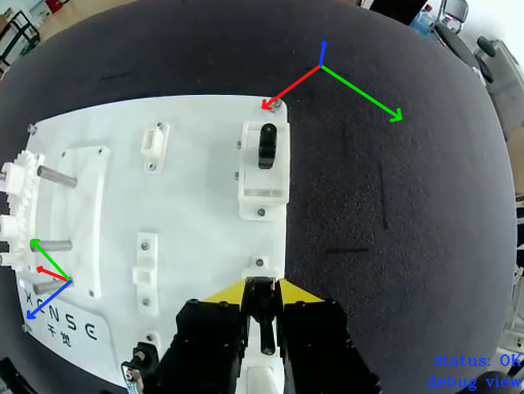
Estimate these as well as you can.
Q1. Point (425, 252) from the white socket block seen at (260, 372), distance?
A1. roughly 16.9 centimetres

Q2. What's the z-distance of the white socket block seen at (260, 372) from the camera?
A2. Depth: 9.3 centimetres.

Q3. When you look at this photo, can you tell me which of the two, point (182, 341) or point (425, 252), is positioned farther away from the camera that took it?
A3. point (425, 252)

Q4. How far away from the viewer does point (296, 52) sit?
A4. Approximately 17.6 centimetres.

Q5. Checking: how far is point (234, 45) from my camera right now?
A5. It's roughly 17.2 centimetres from the lens.

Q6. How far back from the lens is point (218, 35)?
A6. I'd estimate 17.4 centimetres.

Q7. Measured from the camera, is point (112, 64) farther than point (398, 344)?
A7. Yes

